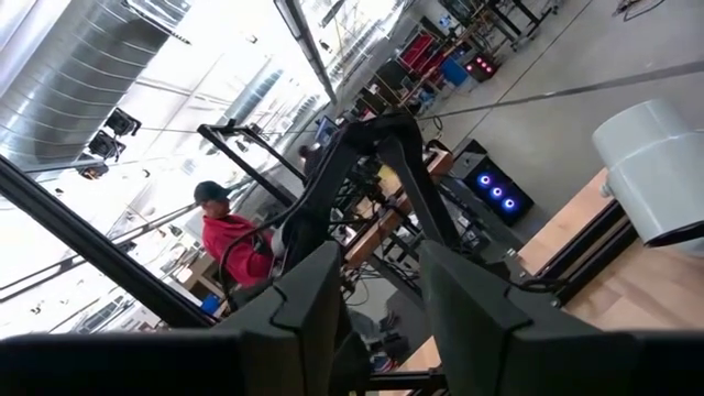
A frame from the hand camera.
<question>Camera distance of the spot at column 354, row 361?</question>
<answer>0.410 m</answer>
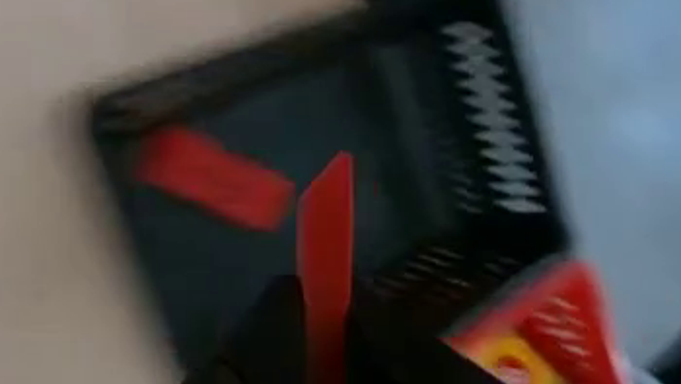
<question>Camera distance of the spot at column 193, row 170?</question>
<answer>0.222 m</answer>
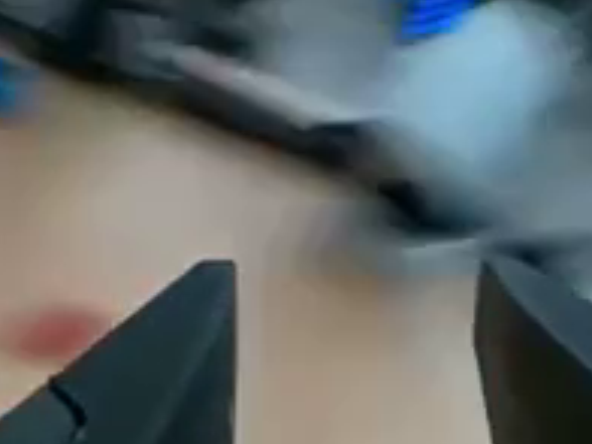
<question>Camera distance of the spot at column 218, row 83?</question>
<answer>0.778 m</answer>
